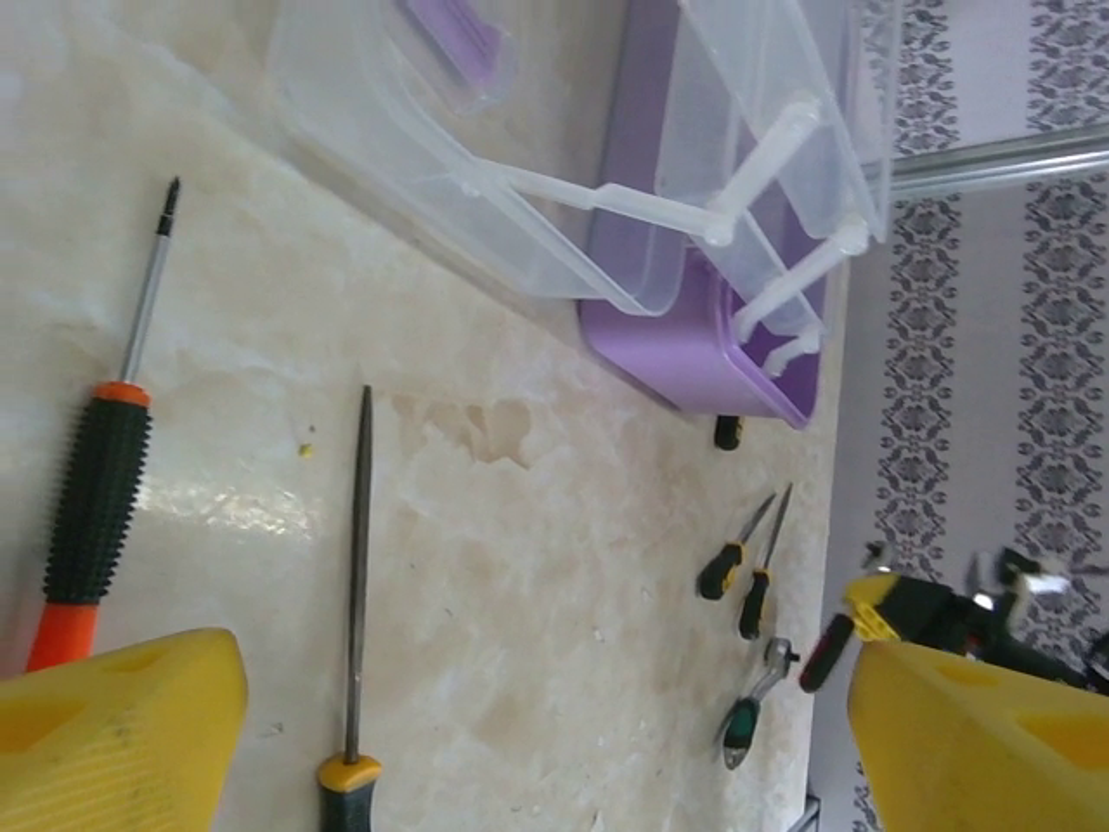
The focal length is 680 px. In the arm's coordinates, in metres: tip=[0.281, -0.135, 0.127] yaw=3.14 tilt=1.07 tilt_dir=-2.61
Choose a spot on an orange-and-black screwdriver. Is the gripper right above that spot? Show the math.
Orange-and-black screwdriver: at (113, 432)
Spot straight below the gripper: (133, 570)
Error right in the image ≈ -0.009 m
Error up in the image ≈ 0.032 m
Image right, in the arm's axes = (cos(yaw), sin(yaw)) = (cos(3.14), sin(3.14)) = (-1.000, 0.002)
Image up, in the arm's axes = (-sin(yaw), cos(yaw)) = (-0.002, -1.000)
Move = error right × image right + error up × image up = -0.009 × (-1.000, 0.002) + 0.032 × (-0.002, -1.000) = (0.009, -0.032) m
Goal = tip + move = (0.281, -0.135) + (0.009, -0.032) = (0.290, -0.167) m
Length of the move = √(0.009² + (-0.032)²) = 0.033 m
Lined up (within 0.02 m)? 0.033 ≥ 0.02, so no
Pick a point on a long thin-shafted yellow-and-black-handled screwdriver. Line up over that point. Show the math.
Long thin-shafted yellow-and-black-handled screwdriver: at (349, 775)
Spot straight below the gripper: (133, 570)
Error right in the image ≈ 0.056 m
Error up in the image ≈ -0.068 m
Image right, in the arm's axes = (cos(yaw), sin(yaw)) = (cos(3.14), sin(3.14)) = (-1.000, 0.002)
Image up, in the arm's axes = (-sin(yaw), cos(yaw)) = (-0.002, -1.000)
Move = error right × image right + error up × image up = 0.056 × (-1.000, 0.002) + (-0.068) × (-0.002, -1.000) = (-0.056, 0.068) m
Goal = tip + move = (0.281, -0.135) + (-0.056, 0.068) = (0.225, -0.067) m
Length of the move = √((-0.056)² + 0.068²) = 0.088 m
Lined up before moving (within 0.02 m)? 0.088 ≥ 0.02, so no
